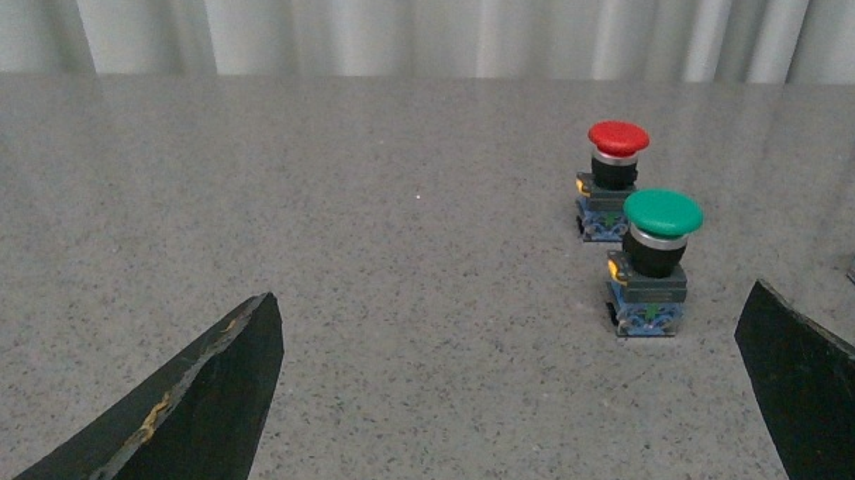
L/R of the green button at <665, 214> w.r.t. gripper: right
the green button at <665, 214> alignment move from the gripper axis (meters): 0.097 to the right and 0.079 down
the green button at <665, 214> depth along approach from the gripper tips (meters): 0.154
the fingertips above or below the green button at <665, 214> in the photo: below
